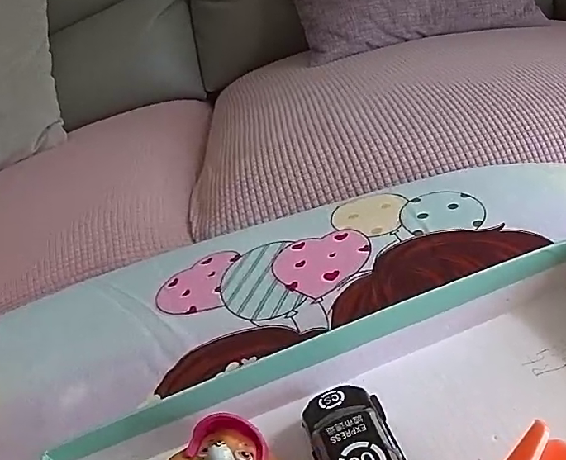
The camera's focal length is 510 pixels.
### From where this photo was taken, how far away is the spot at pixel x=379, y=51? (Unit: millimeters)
Roughly 715 mm from the viewpoint.

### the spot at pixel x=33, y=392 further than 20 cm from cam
yep

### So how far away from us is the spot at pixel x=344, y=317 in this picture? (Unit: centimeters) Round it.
About 27 cm from the camera.

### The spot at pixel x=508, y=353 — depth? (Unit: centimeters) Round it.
Estimated at 21 cm.

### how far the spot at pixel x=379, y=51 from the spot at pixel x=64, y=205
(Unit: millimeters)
It's about 478 mm.

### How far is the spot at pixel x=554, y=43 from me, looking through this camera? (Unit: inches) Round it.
Its depth is about 25 in.

